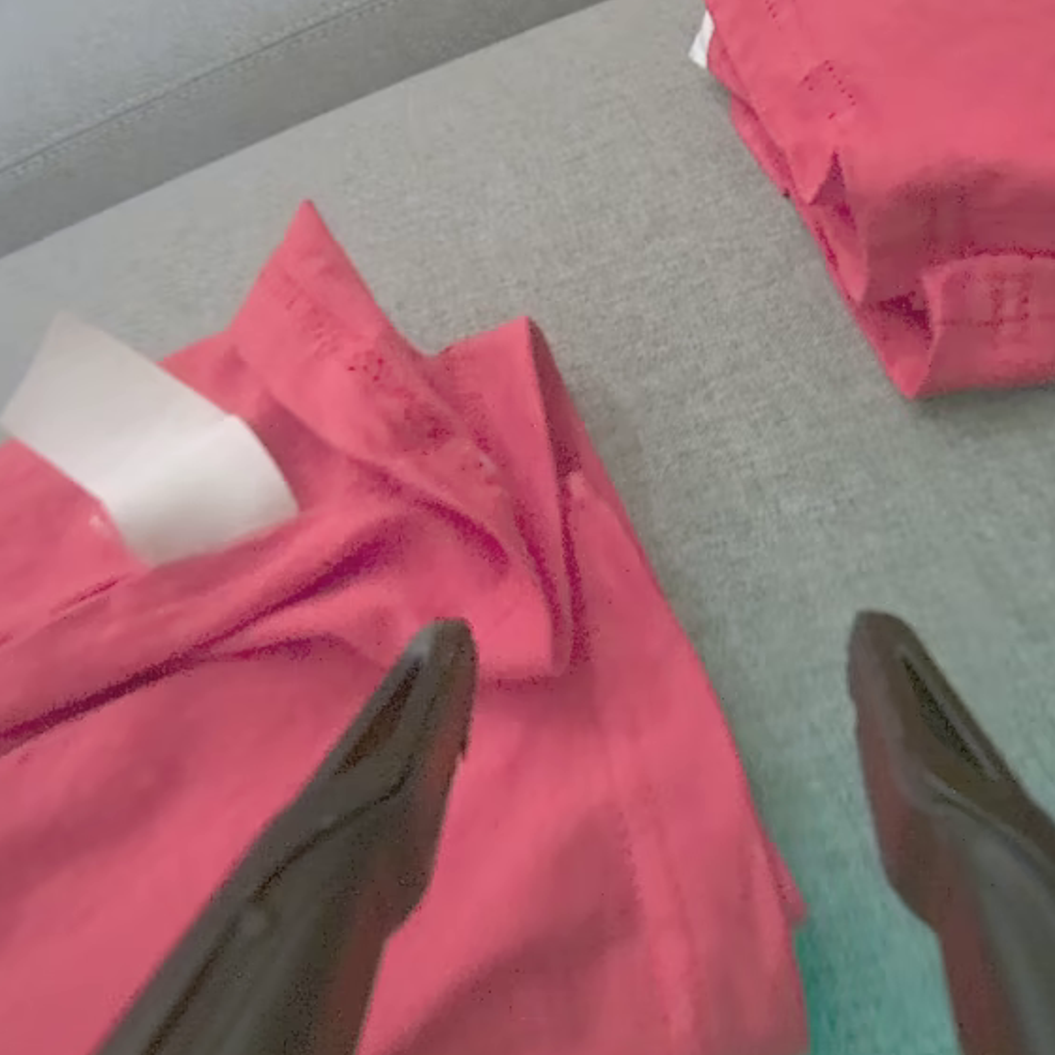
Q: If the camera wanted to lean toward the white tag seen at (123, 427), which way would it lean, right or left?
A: left
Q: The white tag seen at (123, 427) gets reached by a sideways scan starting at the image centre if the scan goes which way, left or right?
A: left
